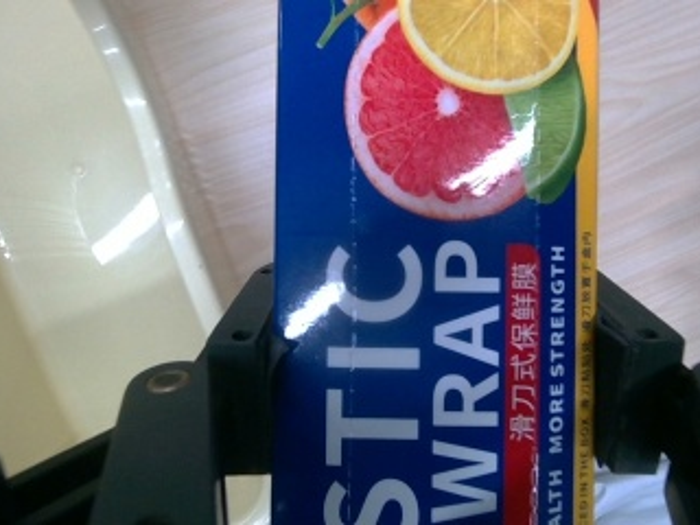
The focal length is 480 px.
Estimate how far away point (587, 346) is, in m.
0.079
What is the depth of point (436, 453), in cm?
7.8
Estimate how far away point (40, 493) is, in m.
0.062
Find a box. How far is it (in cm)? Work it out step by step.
Position in the image: (436, 208)
Endpoints: (277, 260), (594, 264)
Apparent size = √((594 − 277)² + (264 − 260)²) = 317 px
Real size ≈ 5.3 cm
Depth = focal length × real size / apparent size = 480 × 5.3 / 317 = 8.0 cm
